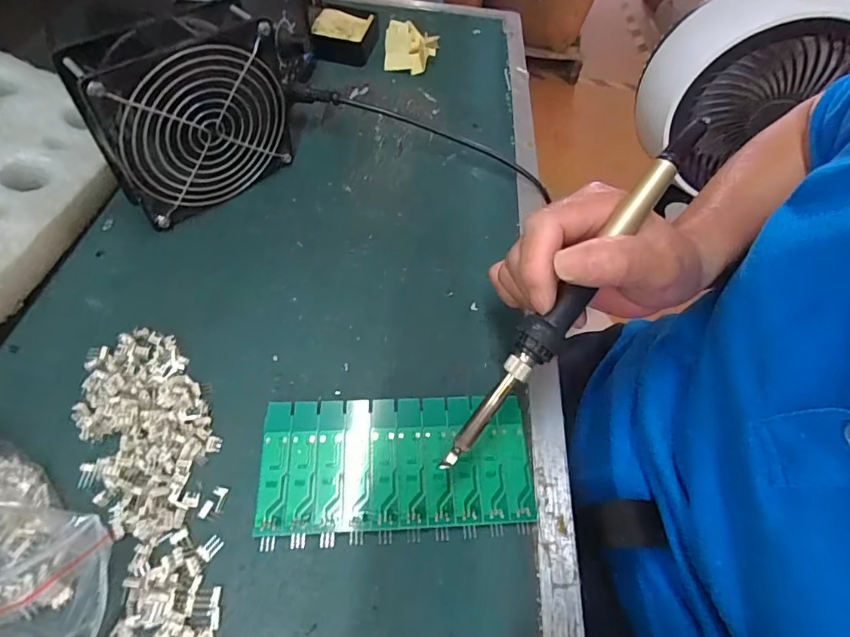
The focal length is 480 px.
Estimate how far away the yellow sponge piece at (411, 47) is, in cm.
50.2
